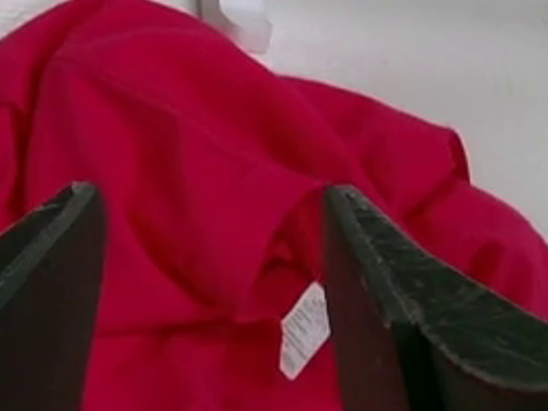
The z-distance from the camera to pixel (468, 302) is 93 millimetres.
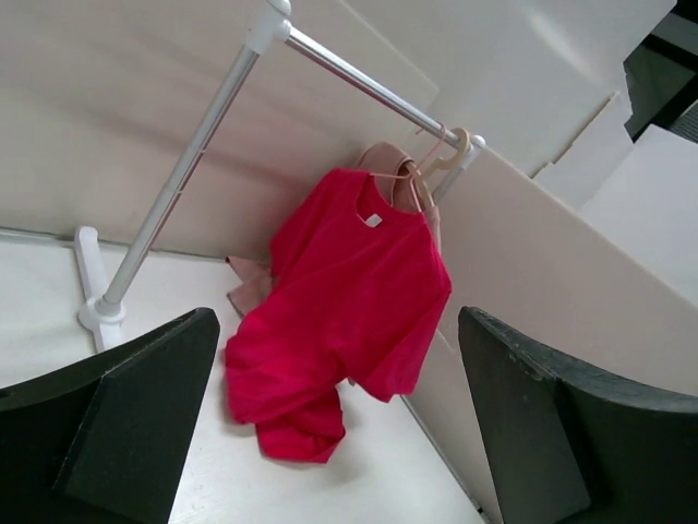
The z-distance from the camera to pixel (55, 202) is 670 millimetres.
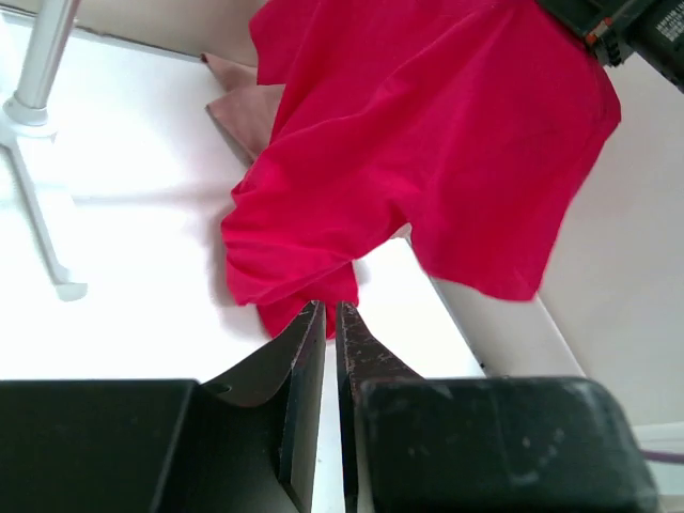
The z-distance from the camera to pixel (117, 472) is 30 millimetres.
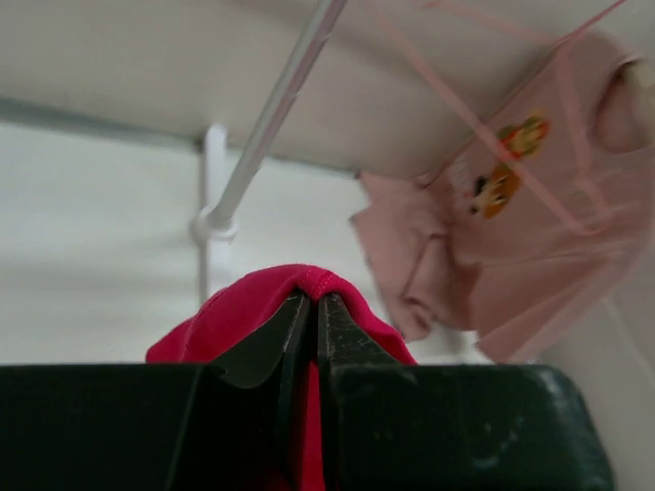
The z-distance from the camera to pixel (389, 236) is 713 millimetres.
